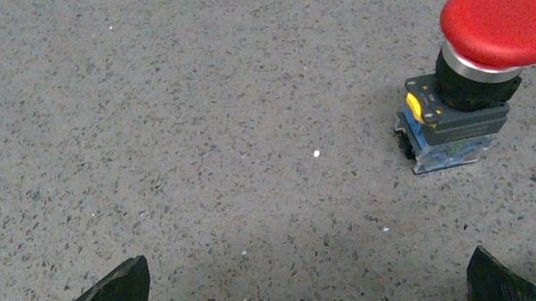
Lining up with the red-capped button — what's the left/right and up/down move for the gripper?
right 68 millimeters, then up 49 millimeters
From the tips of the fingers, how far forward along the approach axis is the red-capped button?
56 millimeters
